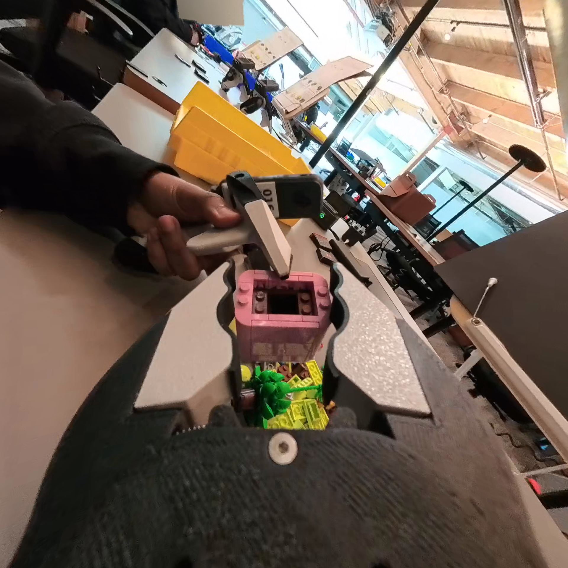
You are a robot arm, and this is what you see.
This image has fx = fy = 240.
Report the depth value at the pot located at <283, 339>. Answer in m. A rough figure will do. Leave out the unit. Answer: 0.12
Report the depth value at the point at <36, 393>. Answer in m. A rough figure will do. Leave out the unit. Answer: 0.14
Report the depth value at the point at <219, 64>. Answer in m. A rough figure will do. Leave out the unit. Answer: 1.88
